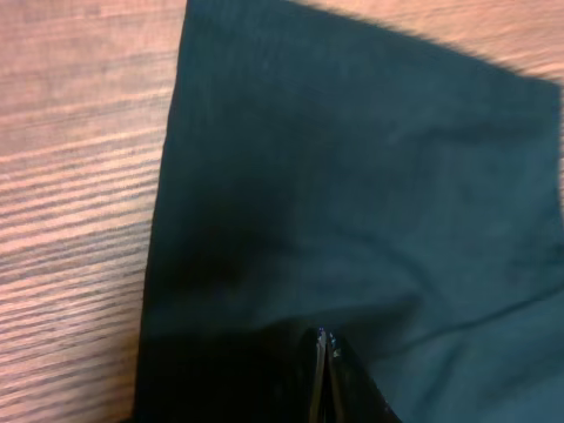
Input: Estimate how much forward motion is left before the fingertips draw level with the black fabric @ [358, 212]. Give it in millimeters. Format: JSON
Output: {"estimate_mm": 72}
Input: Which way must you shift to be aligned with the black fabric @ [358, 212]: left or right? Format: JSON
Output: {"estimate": "right"}
